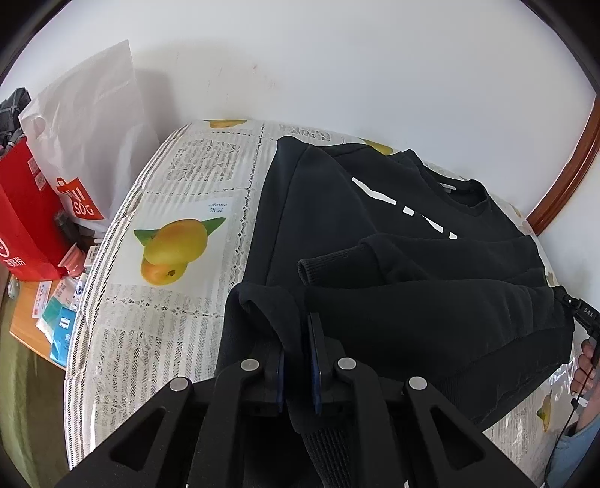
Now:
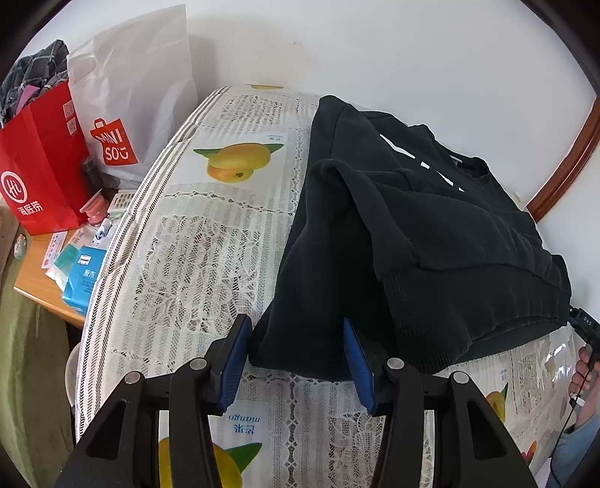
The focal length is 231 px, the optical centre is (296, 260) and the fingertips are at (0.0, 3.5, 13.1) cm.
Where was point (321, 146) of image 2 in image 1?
[269, 215]
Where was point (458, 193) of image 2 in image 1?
[448, 246]
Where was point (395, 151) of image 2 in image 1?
[370, 200]
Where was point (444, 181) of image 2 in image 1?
[432, 228]
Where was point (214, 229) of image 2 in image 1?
[150, 342]
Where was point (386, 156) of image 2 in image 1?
[355, 216]
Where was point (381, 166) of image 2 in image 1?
[345, 237]
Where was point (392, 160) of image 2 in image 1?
[362, 219]
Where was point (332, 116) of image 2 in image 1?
[289, 166]
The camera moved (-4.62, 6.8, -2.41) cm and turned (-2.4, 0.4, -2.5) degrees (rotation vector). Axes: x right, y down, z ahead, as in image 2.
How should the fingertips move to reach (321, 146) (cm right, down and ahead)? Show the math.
Match in image 1: (269, 215)
Lens distortion: too large to triangulate
Depth by eye ~ 19.8 cm
Right of the camera ~ 2.3 cm
Down from the camera ~ -10.7 cm
From the fingertips = (right, down, depth) - fingertips = (2.3, -10.7, 19.8) - (0.0, 3.5, 13.1) = (2.3, -14.2, 6.7) cm
Between the fingers? no
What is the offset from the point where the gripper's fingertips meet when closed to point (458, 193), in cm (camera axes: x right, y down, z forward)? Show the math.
Match in image 1: (448, 246)
Lens distortion: too large to triangulate
Depth by eye ~ 21.9 cm
Right of the camera ~ 19.5 cm
Down from the camera ~ -8.0 cm
From the fingertips = (right, down, depth) - fingertips = (19.5, -8.0, 21.9) - (0.0, 3.5, 13.1) = (19.5, -11.5, 8.8) cm
Between the fingers? no
